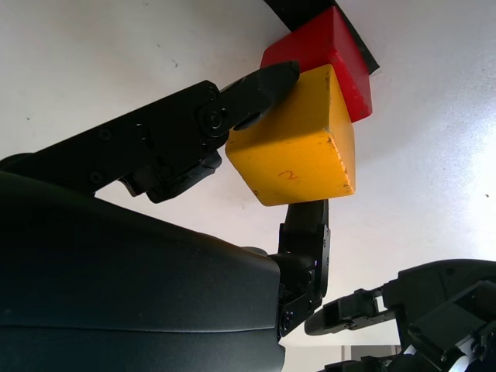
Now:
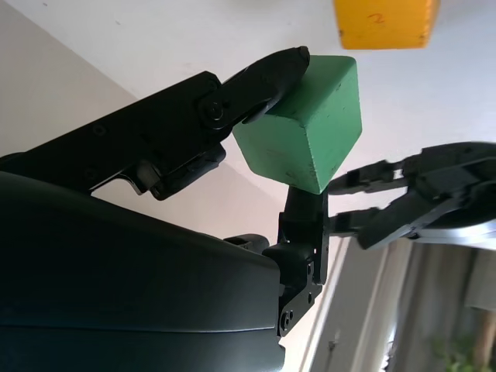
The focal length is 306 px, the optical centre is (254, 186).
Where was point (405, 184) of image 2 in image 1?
[393, 317]
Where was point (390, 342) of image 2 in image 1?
out of view
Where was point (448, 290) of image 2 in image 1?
out of view
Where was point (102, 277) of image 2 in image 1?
on the gripper
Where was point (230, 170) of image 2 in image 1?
hidden
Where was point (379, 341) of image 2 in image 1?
out of view
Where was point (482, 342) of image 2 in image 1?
out of view
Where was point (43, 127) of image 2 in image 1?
out of view
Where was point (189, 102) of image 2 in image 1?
on the gripper
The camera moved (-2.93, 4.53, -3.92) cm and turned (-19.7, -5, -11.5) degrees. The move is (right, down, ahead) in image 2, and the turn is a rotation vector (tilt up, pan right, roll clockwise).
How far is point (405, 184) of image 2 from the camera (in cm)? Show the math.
Match in image 1: (393, 317)
Lens distortion: small
Without the rotation = (393, 317) rotated by (19.7, 5, 11.5) degrees = (394, 233)
Parallax in y = 233 − 184 = 49 px
Pixels from centre = 233 − 186 = 47 px
Depth = (focal length × move down − pixels from centre × move ahead) ÷ parallax = (306 × 4.53 − 47 × (-3.92)) ÷ 49 = (1386.18 − (-184.24)) ÷ 49 = 1570.42 ÷ 49 = 32.0 cm
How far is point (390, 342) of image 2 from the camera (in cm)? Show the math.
Match in image 1: out of view, so can't triangulate
Estimated depth ≈ 232.7 cm
